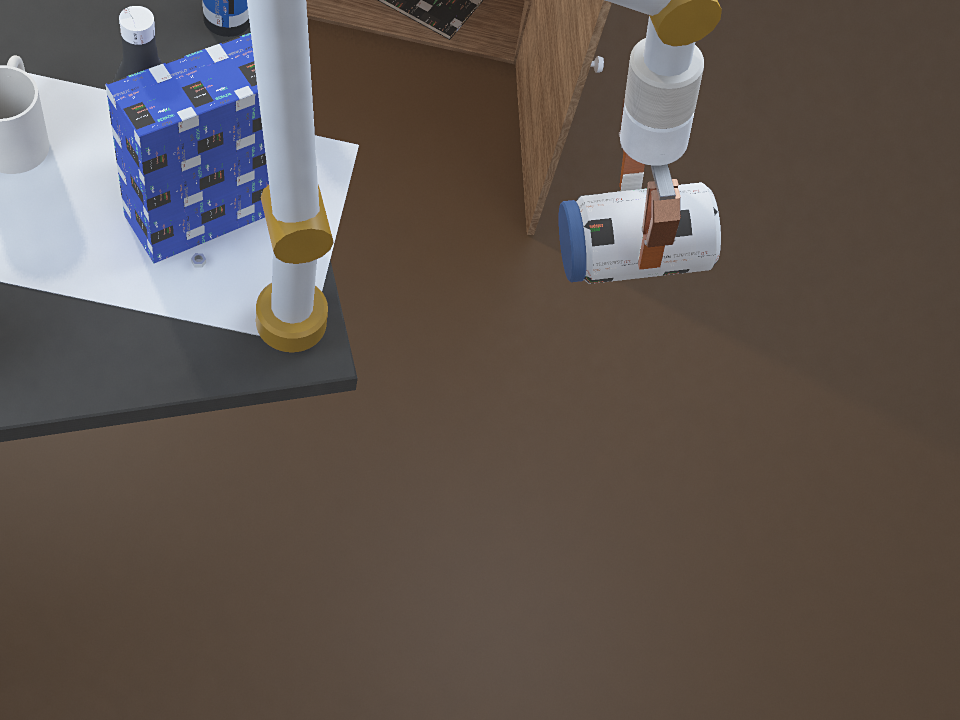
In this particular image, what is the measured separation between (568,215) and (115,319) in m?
0.454

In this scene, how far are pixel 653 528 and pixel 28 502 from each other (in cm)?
106.0

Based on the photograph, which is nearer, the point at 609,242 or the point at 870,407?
the point at 609,242

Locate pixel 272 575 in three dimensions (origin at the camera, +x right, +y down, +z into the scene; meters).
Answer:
(-0.341, 0.355, 2.117)

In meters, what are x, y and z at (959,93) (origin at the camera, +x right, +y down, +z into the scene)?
(1.086, -0.604, 2.915)

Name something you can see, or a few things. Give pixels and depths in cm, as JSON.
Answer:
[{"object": "box", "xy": [190, 147], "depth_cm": 116.9}, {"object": "jar", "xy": [618, 235], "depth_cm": 126.0}]

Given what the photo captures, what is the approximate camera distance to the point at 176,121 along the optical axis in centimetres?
113.0

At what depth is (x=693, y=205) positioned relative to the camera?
1.269 metres

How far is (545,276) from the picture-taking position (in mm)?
2493

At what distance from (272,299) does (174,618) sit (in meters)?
0.999

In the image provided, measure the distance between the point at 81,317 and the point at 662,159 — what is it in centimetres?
57.5

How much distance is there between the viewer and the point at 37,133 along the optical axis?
4.234 feet

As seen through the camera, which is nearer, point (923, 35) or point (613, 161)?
point (613, 161)

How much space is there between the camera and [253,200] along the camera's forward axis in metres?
1.298

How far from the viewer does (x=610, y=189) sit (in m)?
2.623

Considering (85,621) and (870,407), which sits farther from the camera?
(870,407)

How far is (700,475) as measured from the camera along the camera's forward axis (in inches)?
91.82

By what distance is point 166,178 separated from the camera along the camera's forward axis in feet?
3.892
